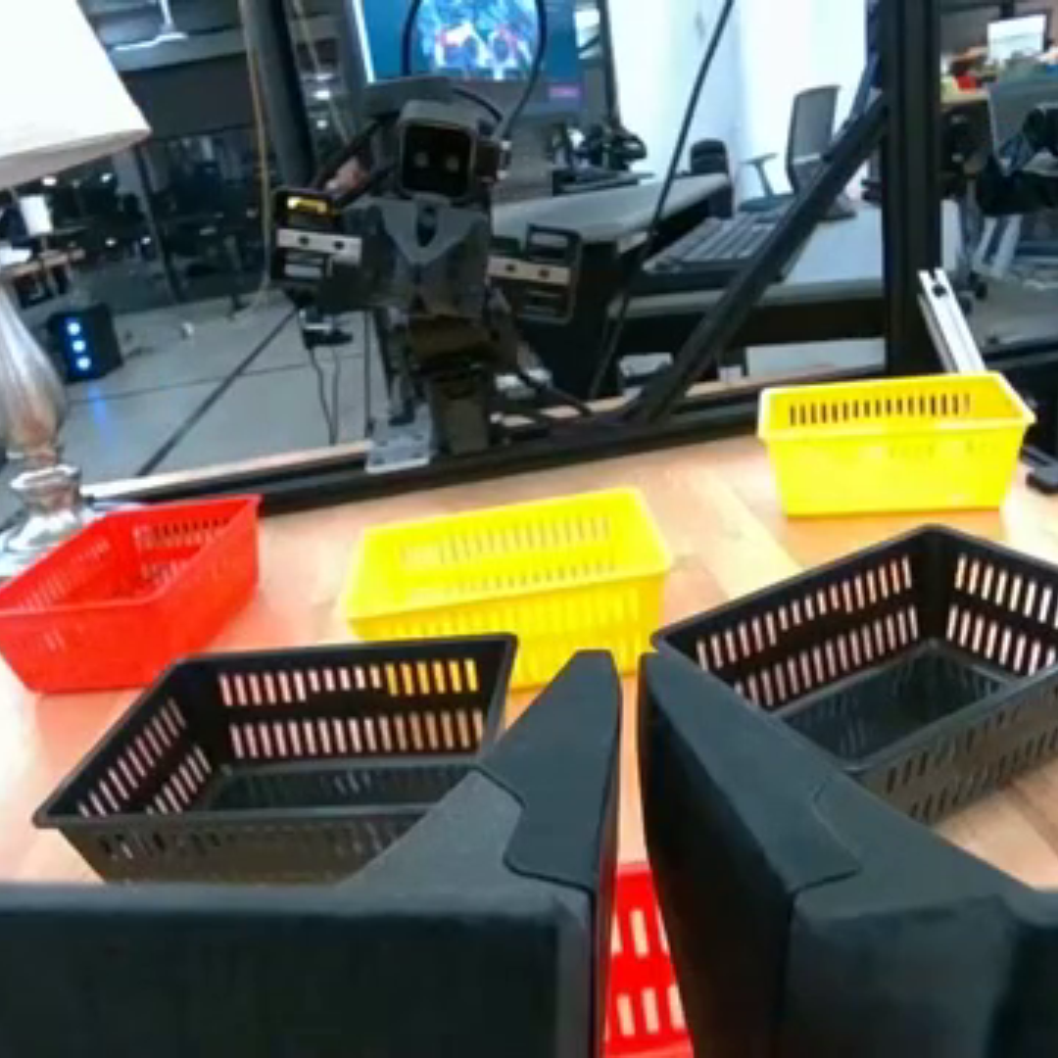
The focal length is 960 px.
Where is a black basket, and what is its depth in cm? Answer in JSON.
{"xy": [936, 650], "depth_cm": 42.1}
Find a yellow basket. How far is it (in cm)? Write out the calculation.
Location: (559, 598)
Edges: (352, 621), (666, 573)
Apparent span = √((666 - 352)² + (621 - 573)²) = 318 px
True span ≈ 13.9 cm
Depth = focal length × true span / apparent span = 960 × 13.9 / 318 = 42.0 cm
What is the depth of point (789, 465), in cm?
57.6
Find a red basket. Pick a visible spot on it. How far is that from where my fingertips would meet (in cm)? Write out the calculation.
Where the fingertips would meet: at (624, 705), depth ≈ 11.0 cm
Red basket: at (113, 627), depth ≈ 48.9 cm
Forward = object depth - fingertip depth = 48.9 - 11.0 = 37.9 cm
Right of the fingertips ≈ -22.8 cm
Down from the fingertips ≈ 2.7 cm
Distance = √(forward² + right² + down²) = √(37.9² + (-22.8)² + 2.7²) = 44.3 cm
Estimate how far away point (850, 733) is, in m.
0.379
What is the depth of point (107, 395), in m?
5.683
